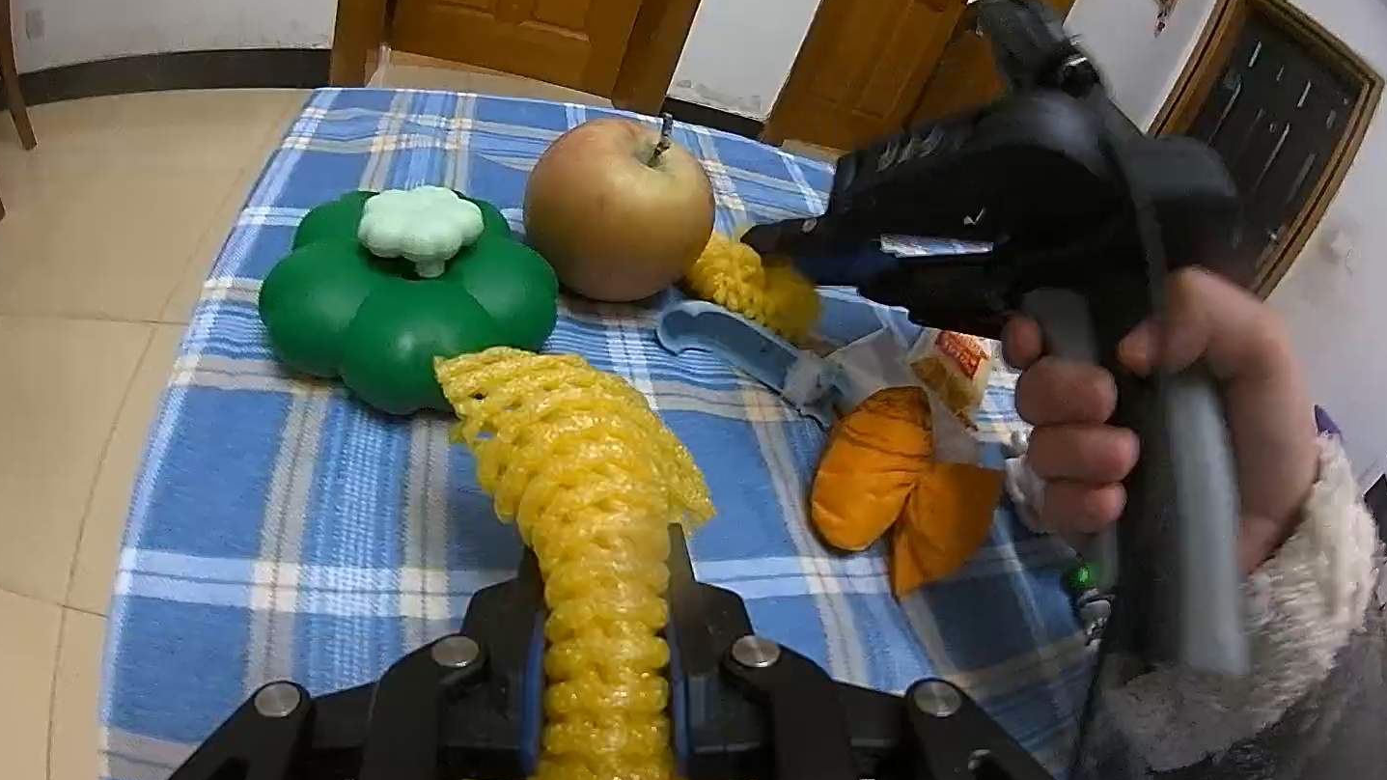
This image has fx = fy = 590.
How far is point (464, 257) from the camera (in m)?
0.172
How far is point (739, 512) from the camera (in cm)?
17.2
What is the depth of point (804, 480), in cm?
18.8
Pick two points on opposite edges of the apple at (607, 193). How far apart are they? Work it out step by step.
Real span ≈ 6.4 cm
Opposite edges: (567, 131), (666, 285)
Span in pixels = √((666 − 567)² + (285 − 131)²) = 183 px
